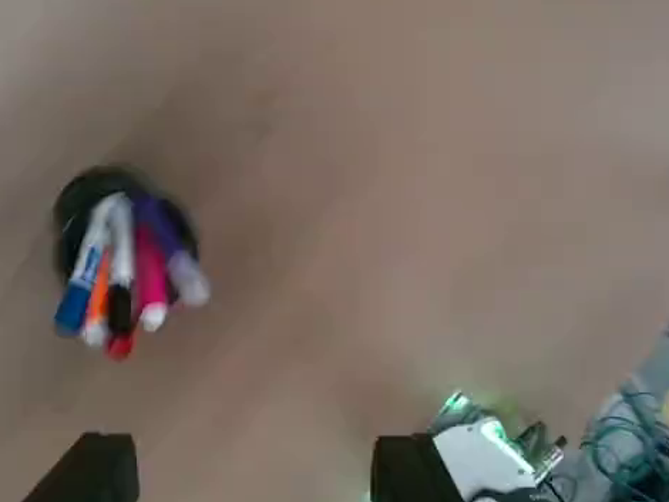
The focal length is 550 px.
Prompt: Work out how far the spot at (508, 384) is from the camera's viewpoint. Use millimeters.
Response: 726 mm

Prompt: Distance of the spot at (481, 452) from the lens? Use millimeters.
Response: 644 mm

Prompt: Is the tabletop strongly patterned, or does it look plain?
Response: It looks plain, with only soft, blurry shading.

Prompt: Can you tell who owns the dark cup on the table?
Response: No, I can't tell.

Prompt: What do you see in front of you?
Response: I see a dark cup full of colourful markers on a plain brownish surface, with a device lit by green lights and some tangled cables at the lower right.

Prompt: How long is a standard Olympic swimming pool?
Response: A standard Olympic swimming pool is 50 metres long.

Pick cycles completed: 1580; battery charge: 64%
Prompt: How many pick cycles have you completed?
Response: 1580 pick cycles

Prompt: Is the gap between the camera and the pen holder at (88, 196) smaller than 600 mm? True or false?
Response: true

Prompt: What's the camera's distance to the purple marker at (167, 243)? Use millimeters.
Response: 362 mm

